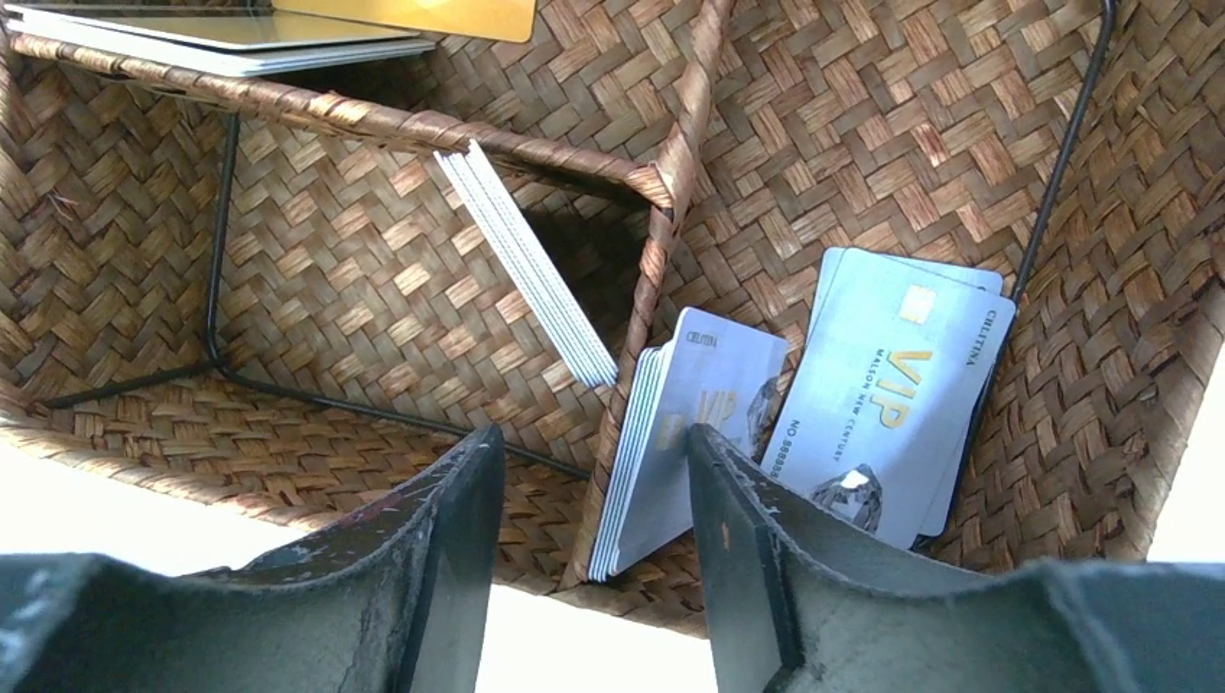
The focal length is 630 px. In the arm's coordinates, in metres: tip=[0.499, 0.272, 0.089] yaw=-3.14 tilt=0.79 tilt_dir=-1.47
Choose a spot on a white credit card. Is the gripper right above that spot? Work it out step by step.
White credit card: pixel (907, 325)
Going straight down, the gripper lands at: (596, 436)
Error right in the image ≈ 0.092 m
Error up in the image ≈ 0.026 m
Image right, in the arm's axes = (cos(yaw), sin(yaw)) = (cos(-3.14), sin(-3.14)) = (-1.000, -0.002)
Image up, in the arm's axes = (-sin(yaw), cos(yaw)) = (0.002, -1.000)
Move = error right × image right + error up × image up = 0.092 × (-1.000, -0.002) + 0.026 × (0.002, -1.000) = (-0.092, -0.026) m
Target = tip + move = (0.499, 0.272) + (-0.092, -0.026) = (0.407, 0.246) m
Length of the move = √((-0.092)² + (-0.026)²) = 0.096 m
Lined up (within 0.02 m)? 0.096 ≥ 0.02, so no
